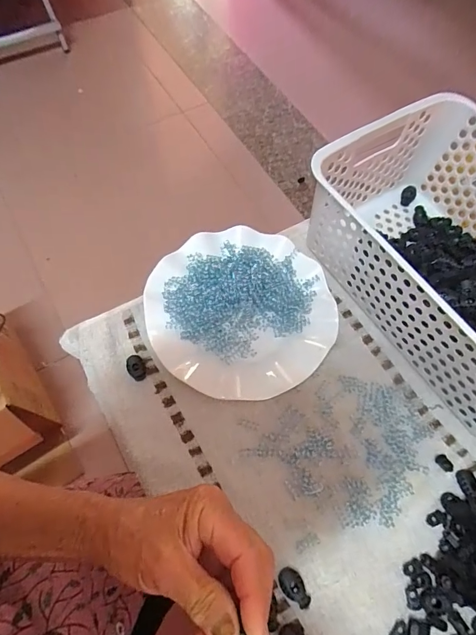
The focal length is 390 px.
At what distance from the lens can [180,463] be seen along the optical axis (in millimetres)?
340

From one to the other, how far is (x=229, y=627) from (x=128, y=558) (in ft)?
0.236

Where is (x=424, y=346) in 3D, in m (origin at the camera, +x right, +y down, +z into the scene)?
(0.170, 0.026, 0.352)

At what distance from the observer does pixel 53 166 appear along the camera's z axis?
1.507 m

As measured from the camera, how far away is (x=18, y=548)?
0.920 ft

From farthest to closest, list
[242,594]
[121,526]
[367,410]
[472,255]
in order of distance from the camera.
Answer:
[472,255], [367,410], [121,526], [242,594]

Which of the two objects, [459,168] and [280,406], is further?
[459,168]

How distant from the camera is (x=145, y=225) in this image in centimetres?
189.6

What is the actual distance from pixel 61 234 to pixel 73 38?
2.667ft

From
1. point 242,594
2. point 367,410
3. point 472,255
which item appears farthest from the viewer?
point 472,255

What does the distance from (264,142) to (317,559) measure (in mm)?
1185

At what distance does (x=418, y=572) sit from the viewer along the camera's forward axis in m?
0.313

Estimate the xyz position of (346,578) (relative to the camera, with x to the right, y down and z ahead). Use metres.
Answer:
(0.087, 0.209, 0.311)

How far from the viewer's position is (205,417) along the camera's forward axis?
0.358m

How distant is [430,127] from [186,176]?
1265 millimetres

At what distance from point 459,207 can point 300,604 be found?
43.7 centimetres

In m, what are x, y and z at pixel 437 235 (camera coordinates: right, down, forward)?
(0.232, -0.095, 0.448)

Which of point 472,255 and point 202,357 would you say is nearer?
point 202,357

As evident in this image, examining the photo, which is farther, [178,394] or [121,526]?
[178,394]

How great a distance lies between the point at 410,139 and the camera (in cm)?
42.3

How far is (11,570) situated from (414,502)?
351 mm

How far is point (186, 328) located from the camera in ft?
1.247

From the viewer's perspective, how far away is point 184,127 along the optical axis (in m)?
1.305
